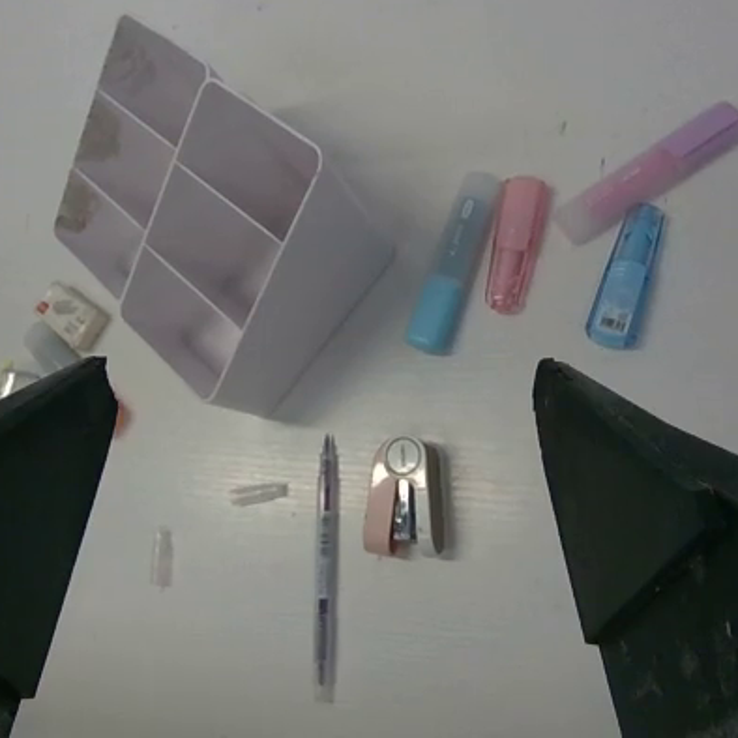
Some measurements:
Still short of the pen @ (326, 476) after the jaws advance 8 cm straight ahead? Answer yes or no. yes
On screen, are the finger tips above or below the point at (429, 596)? above
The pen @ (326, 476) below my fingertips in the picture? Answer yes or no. yes
